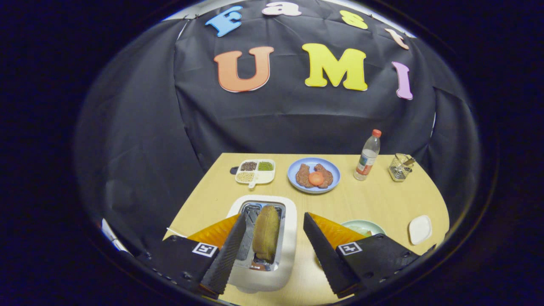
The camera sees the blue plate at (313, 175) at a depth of 49.8 centimetres.
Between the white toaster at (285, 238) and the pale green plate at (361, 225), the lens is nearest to the white toaster.
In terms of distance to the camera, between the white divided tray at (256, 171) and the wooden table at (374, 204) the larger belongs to the white divided tray.
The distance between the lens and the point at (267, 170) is 56.2 centimetres.
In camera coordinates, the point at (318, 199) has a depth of 42.3 centimetres.
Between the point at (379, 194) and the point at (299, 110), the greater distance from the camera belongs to the point at (299, 110).
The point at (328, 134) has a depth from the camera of 72.5 centimetres.
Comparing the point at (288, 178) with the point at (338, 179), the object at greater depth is the point at (288, 178).
